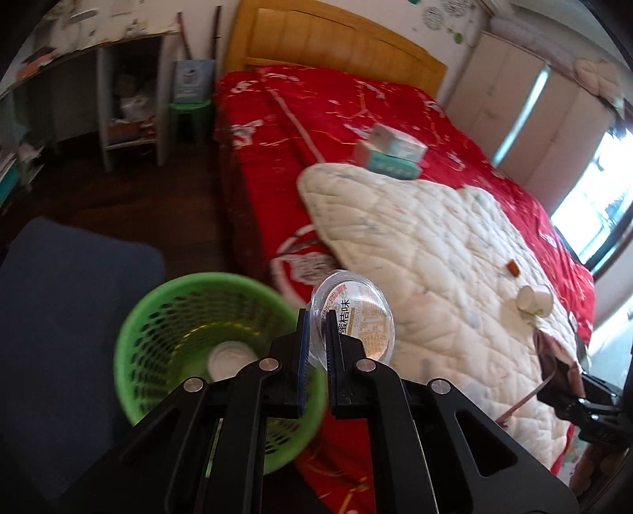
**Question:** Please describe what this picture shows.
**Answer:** The picture shows a bedroom in which a black gripper holds a round container with a clear lid above a green basket, beside a wooden bed with red bedding and a white quilt.

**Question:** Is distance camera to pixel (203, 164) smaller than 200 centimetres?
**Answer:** Yes

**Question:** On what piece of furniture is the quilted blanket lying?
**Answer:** The quilted blanket is lying on the bed.

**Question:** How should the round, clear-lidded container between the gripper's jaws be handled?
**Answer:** It should be held with a gentle, steady grip so that it is neither crushed nor dropped.

